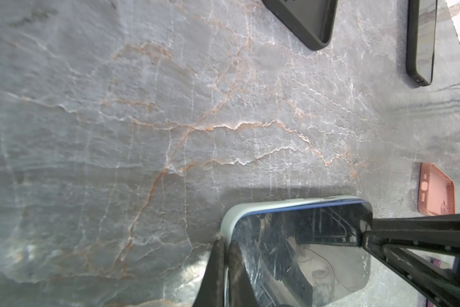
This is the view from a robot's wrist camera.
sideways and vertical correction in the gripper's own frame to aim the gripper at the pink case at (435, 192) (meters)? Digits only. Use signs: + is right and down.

[+0.355, +0.116]

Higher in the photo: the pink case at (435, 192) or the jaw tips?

the pink case at (435, 192)

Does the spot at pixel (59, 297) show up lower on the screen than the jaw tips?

yes

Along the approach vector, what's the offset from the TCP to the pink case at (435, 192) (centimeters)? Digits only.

17.3

